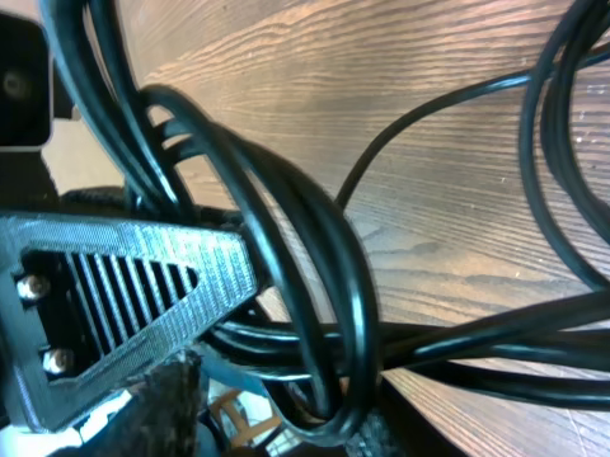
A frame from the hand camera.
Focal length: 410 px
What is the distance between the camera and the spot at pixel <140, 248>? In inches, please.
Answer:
around 3.8 in
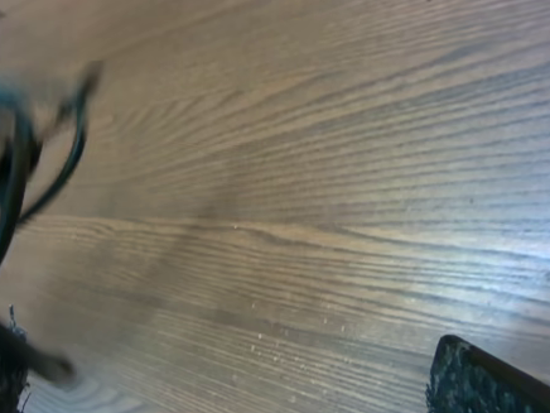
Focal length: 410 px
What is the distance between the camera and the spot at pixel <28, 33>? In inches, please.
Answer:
around 25.4 in
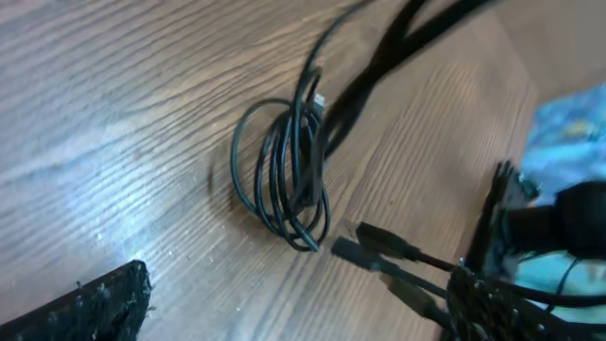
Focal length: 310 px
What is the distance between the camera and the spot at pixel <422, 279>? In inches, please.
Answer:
around 13.3 in
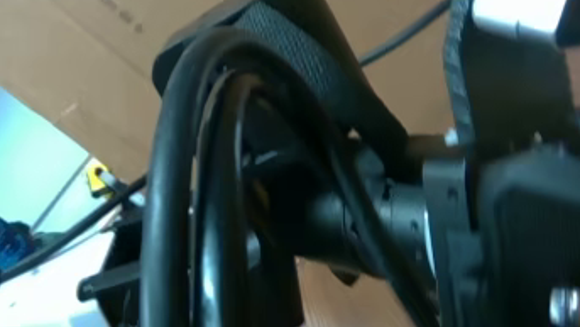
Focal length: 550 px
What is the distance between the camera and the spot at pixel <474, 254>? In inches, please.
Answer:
around 5.0 in
